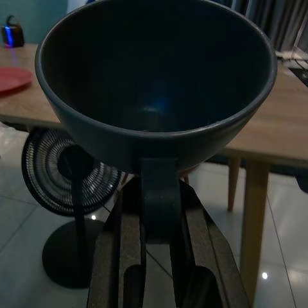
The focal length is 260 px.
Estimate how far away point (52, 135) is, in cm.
78.3
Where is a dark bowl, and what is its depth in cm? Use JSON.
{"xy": [156, 76], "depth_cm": 15.3}
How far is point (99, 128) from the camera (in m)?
0.077
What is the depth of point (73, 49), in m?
0.122
